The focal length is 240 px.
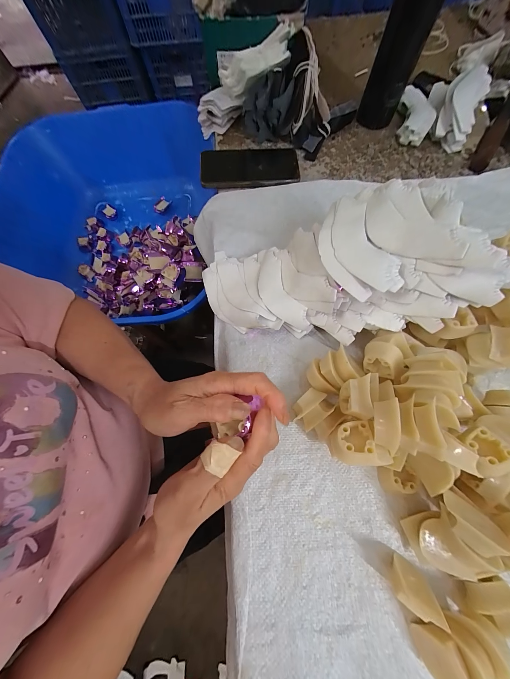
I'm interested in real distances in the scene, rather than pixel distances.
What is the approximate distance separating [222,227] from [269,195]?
0.095 metres

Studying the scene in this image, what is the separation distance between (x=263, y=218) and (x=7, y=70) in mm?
2393

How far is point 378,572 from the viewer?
0.762 feet

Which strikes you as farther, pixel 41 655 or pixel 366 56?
pixel 366 56

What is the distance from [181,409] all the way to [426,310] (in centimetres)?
25.5

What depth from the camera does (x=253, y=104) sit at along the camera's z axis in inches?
15.09

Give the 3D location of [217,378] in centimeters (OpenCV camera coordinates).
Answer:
(-3.1, 3.2, 19.1)

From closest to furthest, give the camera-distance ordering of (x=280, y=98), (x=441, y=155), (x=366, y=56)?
(x=280, y=98) < (x=441, y=155) < (x=366, y=56)

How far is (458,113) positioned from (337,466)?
1.965ft

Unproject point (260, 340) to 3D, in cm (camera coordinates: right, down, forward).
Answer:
(0.7, 0.1, 30.7)

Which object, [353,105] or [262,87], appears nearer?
[262,87]

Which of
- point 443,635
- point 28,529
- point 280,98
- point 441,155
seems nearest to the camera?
point 28,529

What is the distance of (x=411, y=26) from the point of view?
355mm

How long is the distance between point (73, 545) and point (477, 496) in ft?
1.217

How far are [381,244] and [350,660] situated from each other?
0.391m

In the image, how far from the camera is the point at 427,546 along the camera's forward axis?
21.5 cm

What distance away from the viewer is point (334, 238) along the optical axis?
0.819 feet

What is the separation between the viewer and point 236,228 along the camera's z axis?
1.148 ft

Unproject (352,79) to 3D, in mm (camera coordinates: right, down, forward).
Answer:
(200, -535, 484)

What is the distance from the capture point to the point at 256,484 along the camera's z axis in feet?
0.843

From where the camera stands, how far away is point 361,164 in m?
0.419

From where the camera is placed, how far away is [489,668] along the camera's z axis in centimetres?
18.1

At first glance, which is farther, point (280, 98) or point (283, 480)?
point (280, 98)
